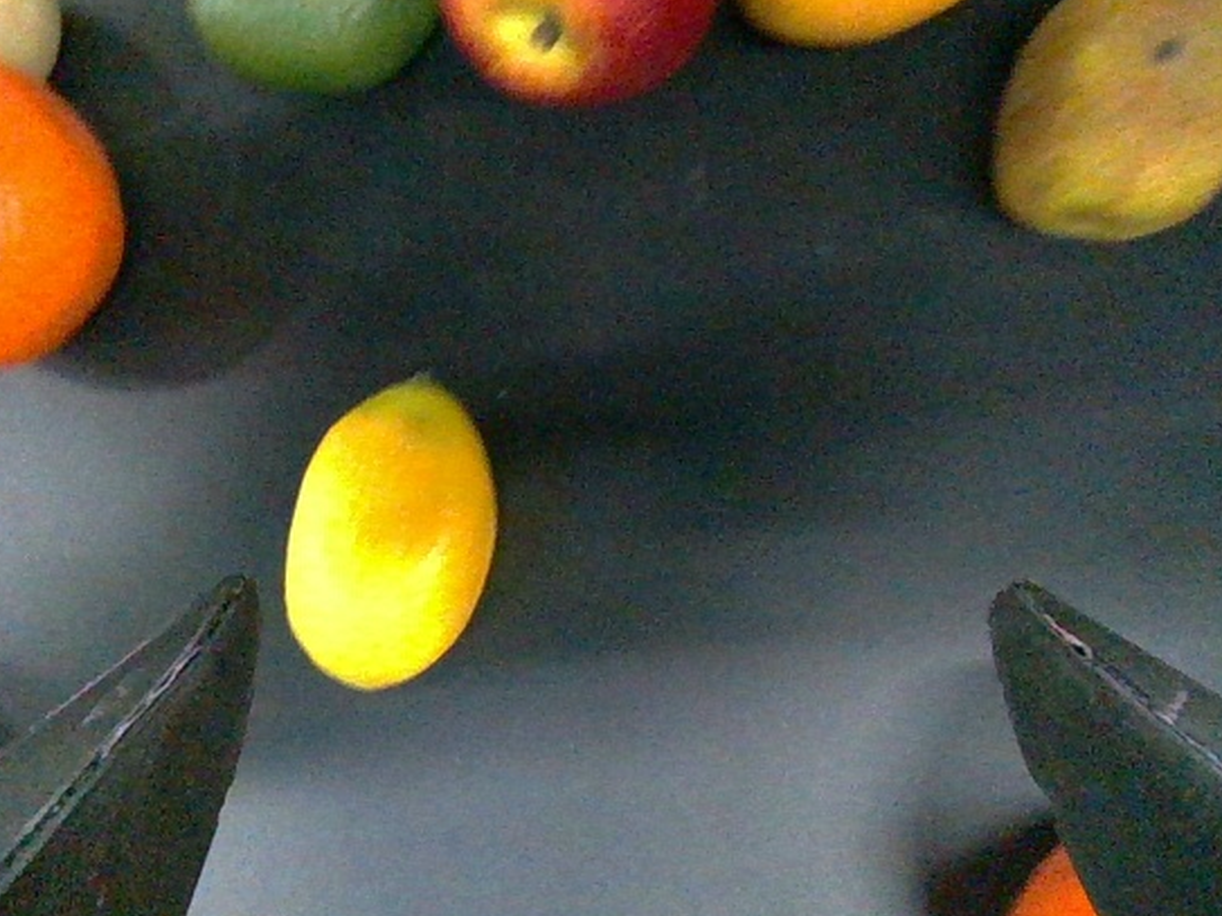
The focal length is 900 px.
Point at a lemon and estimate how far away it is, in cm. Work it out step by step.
Location: (392, 530)
Edge pixels: (354, 687), (431, 382)
Apparent size = √((431 - 354)² + (687 - 382)²) = 315 px
Actual size ≈ 8.6 cm
Distance from the camera = focal length · actual size / apparent size = 900 · 8.6 / 315 = 24.6 cm
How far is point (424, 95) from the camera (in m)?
0.31
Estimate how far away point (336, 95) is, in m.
0.30
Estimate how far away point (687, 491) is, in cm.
26.4
